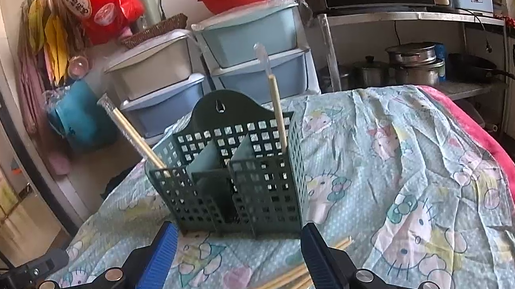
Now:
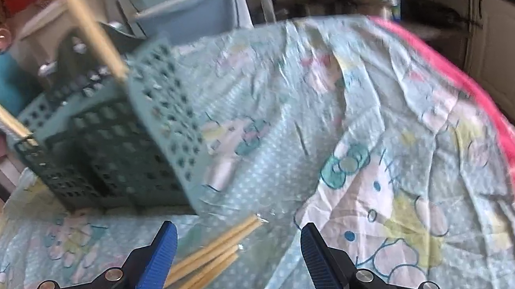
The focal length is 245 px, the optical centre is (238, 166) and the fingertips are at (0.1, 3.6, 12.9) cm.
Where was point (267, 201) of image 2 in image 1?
[352, 231]
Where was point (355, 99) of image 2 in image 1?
[408, 163]
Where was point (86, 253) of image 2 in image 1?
[205, 264]
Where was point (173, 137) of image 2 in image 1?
[299, 185]
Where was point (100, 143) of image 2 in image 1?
[246, 183]
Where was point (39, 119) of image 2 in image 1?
[170, 155]
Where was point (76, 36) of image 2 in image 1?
[220, 99]
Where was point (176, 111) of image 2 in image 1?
[299, 166]
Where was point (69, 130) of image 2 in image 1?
[217, 170]
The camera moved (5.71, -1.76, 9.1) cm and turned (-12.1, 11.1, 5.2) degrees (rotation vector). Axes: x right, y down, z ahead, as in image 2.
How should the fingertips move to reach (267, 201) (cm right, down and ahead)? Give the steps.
Match in image 1: (352, 231)
Lens distortion: too large to triangulate
Estimated depth ≈ 17.6 cm
Right of the camera = (x - centre x) × depth / focal length = (267 - 238) × 17.6 / 245 = 2.1 cm
Down from the camera = (y - centre y) × depth / focal length = (201 - 166) × 17.6 / 245 = 2.5 cm
Offset = (right, down, depth) - fingertips = (2.1, 2.5, 17.6) - (0.1, 3.6, 12.9) = (2.0, -1.1, 4.7) cm
Between the fingers? no
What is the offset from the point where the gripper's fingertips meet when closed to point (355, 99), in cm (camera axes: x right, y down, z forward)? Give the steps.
Match in image 1: (408, 163)
Lens distortion: too large to triangulate
Estimated depth ≈ 22.6 cm
Right of the camera ≈ 12.1 cm
Down from the camera ≈ -7.0 cm
Offset = (right, down, depth) - fingertips = (12.1, -7.0, 22.6) - (0.1, 3.6, 12.9) = (12.0, -10.6, 9.7) cm
Between the fingers? no
